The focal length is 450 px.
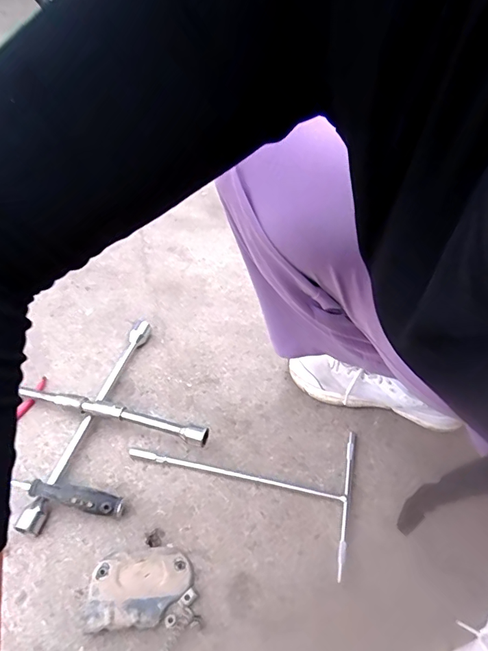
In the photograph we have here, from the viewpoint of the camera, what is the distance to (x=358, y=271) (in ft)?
1.208

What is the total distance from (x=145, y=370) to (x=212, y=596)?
0.332 metres

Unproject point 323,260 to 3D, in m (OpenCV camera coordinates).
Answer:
(0.067, -0.055, 0.377)

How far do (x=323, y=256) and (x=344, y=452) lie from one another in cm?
33.3

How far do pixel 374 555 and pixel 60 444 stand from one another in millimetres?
431

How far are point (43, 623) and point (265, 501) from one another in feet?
0.899

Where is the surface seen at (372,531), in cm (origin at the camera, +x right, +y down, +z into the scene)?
(15.4, 24.7, 53.6)

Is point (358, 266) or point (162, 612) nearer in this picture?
point (358, 266)

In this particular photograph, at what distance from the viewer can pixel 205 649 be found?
46.1 centimetres

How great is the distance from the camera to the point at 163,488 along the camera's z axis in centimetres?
57.9

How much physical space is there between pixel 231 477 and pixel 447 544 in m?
0.272

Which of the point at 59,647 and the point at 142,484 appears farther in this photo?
the point at 142,484

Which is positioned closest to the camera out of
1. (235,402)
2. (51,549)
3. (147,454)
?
(51,549)

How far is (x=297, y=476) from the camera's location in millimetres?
585

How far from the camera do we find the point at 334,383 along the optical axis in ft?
2.098

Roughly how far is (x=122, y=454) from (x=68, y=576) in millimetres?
152

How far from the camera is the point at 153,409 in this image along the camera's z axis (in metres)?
0.660

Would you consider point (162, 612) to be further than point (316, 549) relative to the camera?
No

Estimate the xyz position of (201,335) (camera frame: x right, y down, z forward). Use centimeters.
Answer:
(-7.2, 1.7, 75.0)

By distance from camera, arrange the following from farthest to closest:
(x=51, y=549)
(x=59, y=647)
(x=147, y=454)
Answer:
(x=147, y=454) > (x=51, y=549) > (x=59, y=647)

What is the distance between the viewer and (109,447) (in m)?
0.615

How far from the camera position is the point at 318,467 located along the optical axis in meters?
0.592

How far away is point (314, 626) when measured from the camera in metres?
0.483
